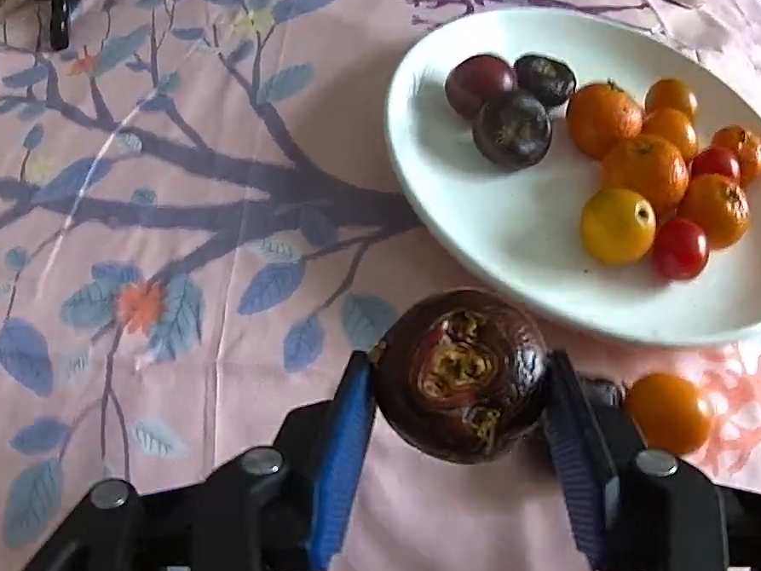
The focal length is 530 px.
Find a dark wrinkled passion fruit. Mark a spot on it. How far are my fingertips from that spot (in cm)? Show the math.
Where the fingertips would meet: at (456, 366), depth ≈ 13.1 cm
Dark wrinkled passion fruit: at (462, 376), depth ≈ 10.7 cm
Ahead = object depth - fingertip depth = 10.7 - 13.1 = -2.4 cm
Right of the fingertips ≈ 0.1 cm
Down from the fingertips ≈ -0.4 cm
Total distance = √(ahead² + right² + down²) = √((-2.4)² + 0.1² + (-0.4)²) = 2.4 cm
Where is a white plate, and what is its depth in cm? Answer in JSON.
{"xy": [509, 227], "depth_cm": 25.4}
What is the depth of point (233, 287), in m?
0.219
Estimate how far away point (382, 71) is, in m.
0.321
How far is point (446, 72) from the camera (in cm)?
30.4
